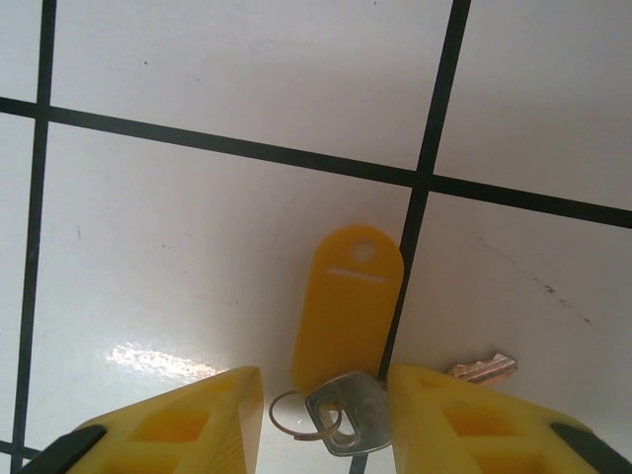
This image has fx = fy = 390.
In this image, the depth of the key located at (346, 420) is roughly 103 mm.
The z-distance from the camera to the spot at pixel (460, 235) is 93 mm.
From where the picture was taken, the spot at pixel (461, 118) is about 90 mm away.
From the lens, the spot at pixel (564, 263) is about 91 mm away.
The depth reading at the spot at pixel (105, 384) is 110 mm.
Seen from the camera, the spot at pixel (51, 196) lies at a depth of 105 mm.
